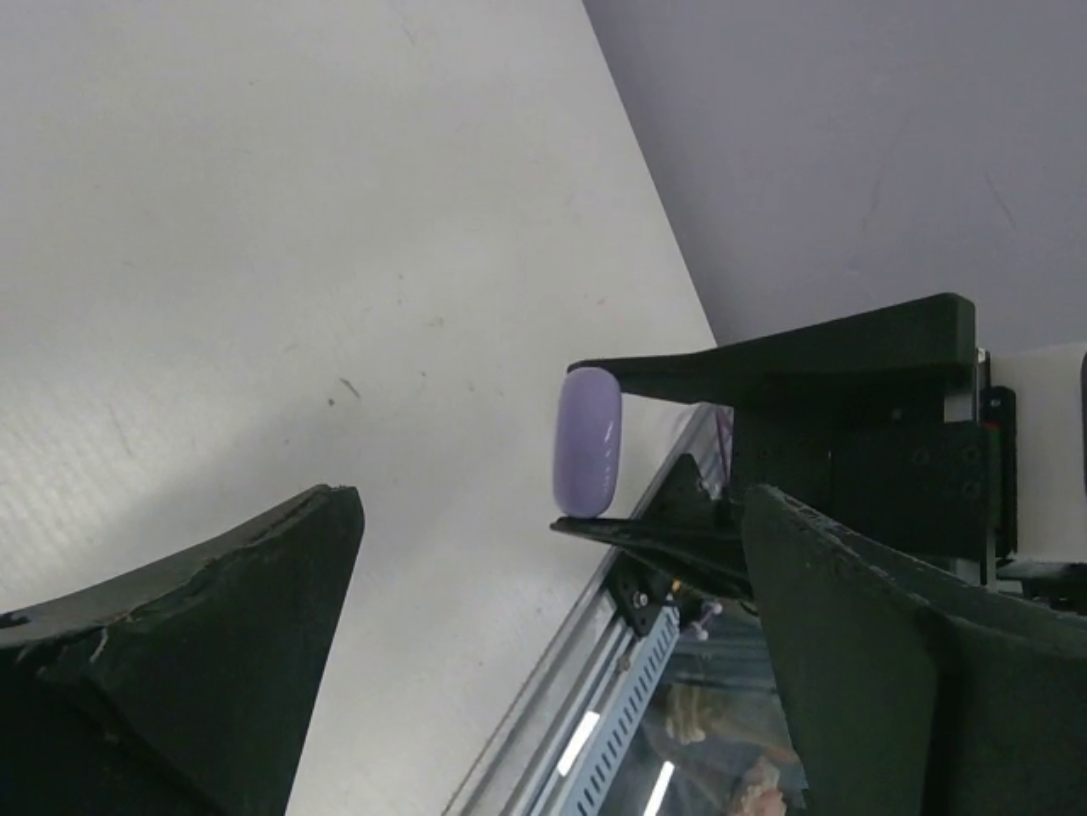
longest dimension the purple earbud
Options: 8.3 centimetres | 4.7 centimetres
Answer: 4.7 centimetres
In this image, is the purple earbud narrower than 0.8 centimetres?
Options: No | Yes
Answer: No
